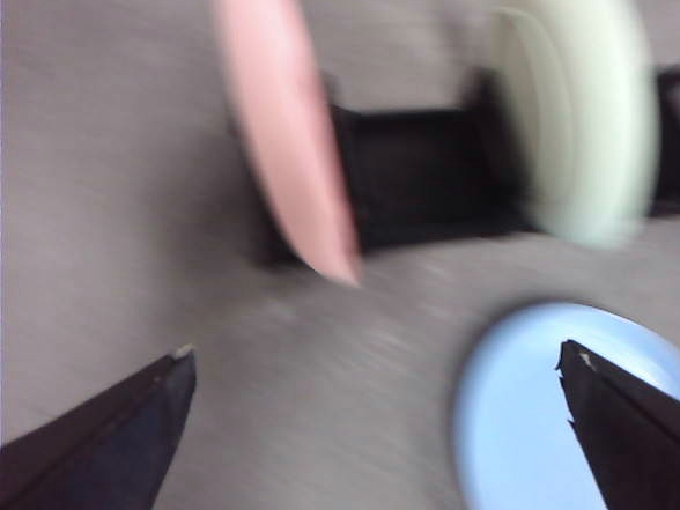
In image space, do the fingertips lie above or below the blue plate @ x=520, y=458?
above

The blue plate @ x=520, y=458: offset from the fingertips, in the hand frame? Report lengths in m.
right 0.097 m, down 0.203 m, forward 0.181 m

